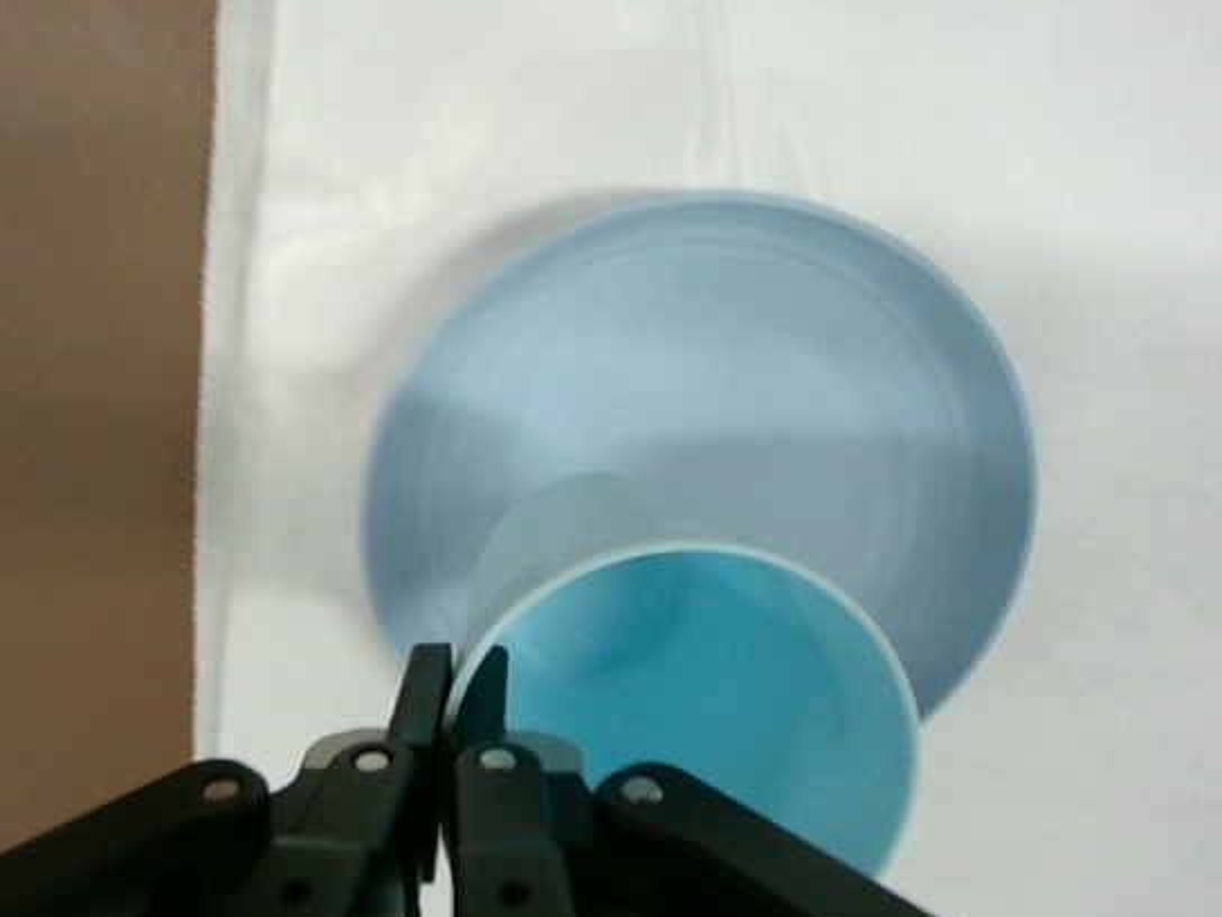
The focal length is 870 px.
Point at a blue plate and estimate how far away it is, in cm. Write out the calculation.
Pixel: (751, 356)
Opposite edges: (389, 401), (1034, 476)
Apparent size = √((1034 - 389)² + (476 - 401)²) = 649 px
Actual size ≈ 19.8 cm
Depth = focal length · actual size / apparent size = 870 · 19.8 / 649 = 26.5 cm
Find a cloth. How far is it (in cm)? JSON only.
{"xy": [481, 48], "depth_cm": 23.9}
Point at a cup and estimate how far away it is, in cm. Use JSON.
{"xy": [670, 643], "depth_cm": 22.5}
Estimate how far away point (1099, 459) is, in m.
0.274
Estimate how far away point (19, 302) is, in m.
0.260
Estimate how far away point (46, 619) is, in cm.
28.8
